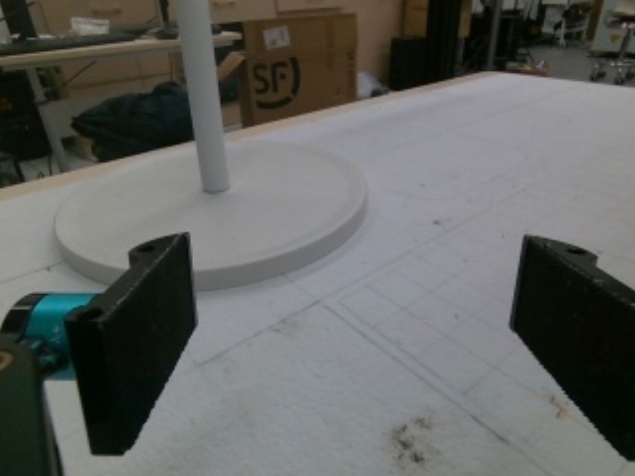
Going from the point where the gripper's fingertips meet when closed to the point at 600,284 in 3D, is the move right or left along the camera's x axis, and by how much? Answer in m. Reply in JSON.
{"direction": "right", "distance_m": 0.042}

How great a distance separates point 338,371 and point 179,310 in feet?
0.29

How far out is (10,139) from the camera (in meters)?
2.11

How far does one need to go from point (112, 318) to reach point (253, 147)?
32.4 cm

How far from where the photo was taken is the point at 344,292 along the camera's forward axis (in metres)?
0.22

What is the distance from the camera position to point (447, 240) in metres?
0.26

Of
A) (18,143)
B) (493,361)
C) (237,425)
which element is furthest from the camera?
(18,143)

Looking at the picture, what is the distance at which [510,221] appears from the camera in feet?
0.91

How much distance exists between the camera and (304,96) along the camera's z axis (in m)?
1.87

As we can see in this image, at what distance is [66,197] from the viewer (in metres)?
0.33

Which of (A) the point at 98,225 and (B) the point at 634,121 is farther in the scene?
(B) the point at 634,121

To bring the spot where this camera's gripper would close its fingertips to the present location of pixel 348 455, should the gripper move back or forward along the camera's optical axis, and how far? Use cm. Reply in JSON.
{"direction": "forward", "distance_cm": 2.6}

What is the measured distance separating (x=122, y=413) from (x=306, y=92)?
192.3cm

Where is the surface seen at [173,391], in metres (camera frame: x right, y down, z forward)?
(-0.055, 0.059, 0.164)

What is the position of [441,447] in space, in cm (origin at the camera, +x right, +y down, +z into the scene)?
(4.0, 6.8, 14.0)

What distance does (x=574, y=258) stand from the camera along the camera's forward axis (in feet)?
0.29

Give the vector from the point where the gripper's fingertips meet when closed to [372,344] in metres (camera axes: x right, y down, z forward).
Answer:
(0.015, 0.039, 0.072)

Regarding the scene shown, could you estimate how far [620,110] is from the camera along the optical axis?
51.1 cm

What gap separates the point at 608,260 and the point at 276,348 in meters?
0.19

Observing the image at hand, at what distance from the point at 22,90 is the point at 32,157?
1.096ft

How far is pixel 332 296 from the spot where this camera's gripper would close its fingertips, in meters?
0.10

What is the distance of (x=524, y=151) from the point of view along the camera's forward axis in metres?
0.39

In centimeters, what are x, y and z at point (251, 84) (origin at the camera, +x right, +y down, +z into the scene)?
(-26.9, -62.1, 172.6)

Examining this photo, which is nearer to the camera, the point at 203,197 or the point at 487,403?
the point at 487,403

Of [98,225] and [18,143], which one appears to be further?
[18,143]

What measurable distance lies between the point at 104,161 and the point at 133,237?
3.302ft

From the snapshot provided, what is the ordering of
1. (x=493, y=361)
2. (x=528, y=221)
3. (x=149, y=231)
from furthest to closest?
(x=528, y=221), (x=149, y=231), (x=493, y=361)
